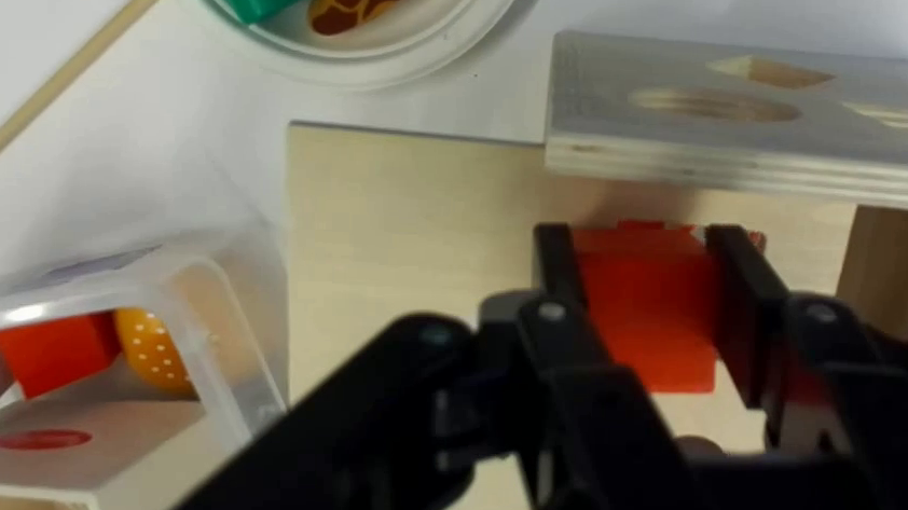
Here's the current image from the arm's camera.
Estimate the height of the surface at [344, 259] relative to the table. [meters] Its height is 0.133 meters.
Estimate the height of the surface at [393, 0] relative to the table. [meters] It's 0.016 meters up.
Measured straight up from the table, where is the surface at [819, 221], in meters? It's 0.131 meters up.
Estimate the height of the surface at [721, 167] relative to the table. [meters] It's 0.150 meters up.
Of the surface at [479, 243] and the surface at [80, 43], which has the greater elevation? It's the surface at [479, 243].
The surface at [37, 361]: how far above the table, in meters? Its height is 0.042 meters.
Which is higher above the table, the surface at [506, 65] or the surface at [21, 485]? The surface at [21, 485] is higher.
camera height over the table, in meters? The camera is at 0.307 meters.
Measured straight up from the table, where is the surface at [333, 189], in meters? Its height is 0.132 meters.
